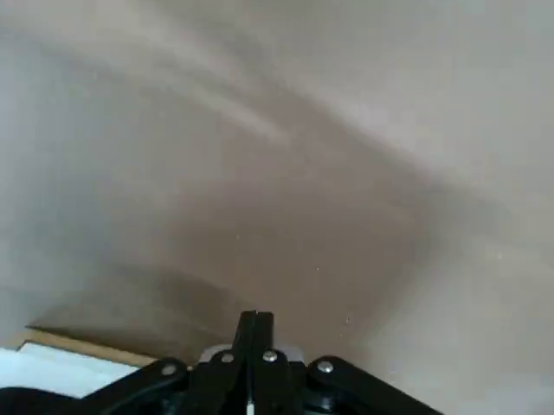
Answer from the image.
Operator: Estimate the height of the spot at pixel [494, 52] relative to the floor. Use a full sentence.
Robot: Relative to the floor, the height of the spot at pixel [494, 52] is 0.000 metres.
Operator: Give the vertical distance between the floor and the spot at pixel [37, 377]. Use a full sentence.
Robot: Relative to the floor, the height of the spot at pixel [37, 377] is 0.025 metres.
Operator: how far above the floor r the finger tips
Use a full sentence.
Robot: The tool tip's height over the floor is 0.097 metres.
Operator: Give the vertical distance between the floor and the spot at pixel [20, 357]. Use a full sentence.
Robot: Measured up from the floor, the spot at pixel [20, 357] is at 0.020 metres.
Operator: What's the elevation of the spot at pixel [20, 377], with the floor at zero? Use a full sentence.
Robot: Measured up from the floor, the spot at pixel [20, 377] is at 0.025 metres.
